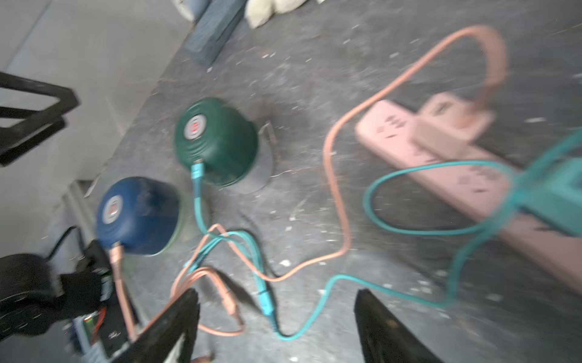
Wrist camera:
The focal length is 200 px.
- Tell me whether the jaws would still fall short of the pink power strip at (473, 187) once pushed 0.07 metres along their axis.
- yes
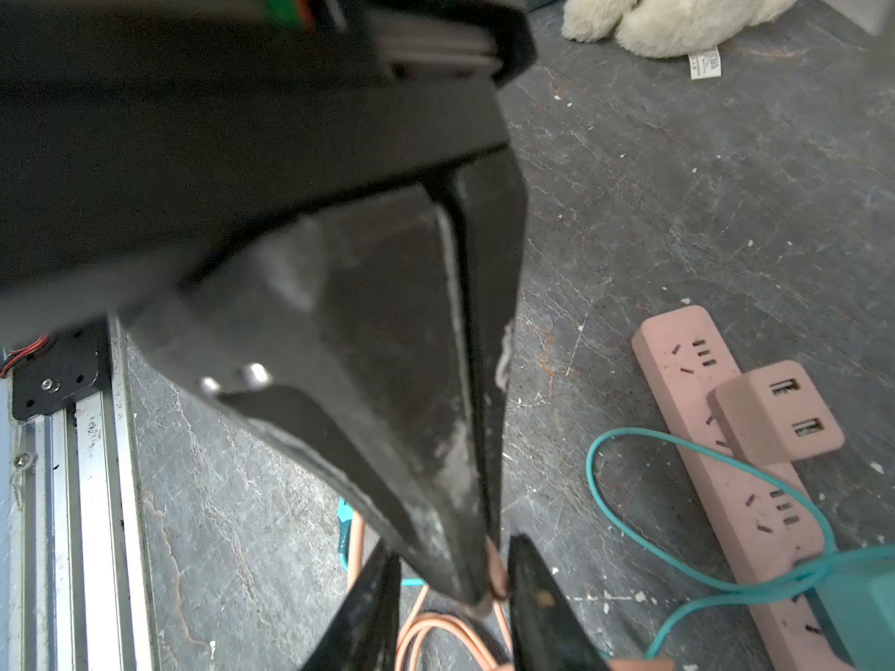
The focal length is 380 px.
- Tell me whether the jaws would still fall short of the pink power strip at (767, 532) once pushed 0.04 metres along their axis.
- yes
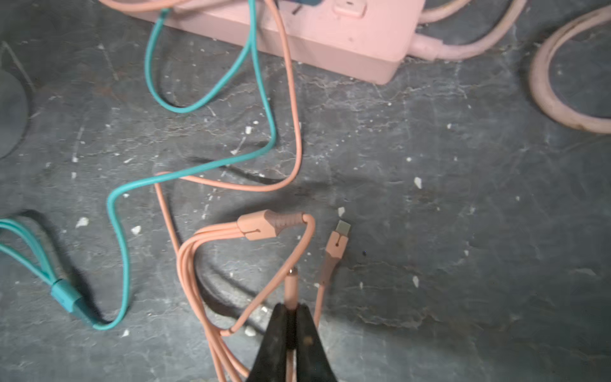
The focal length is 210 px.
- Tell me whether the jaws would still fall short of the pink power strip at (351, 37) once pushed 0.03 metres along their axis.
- yes
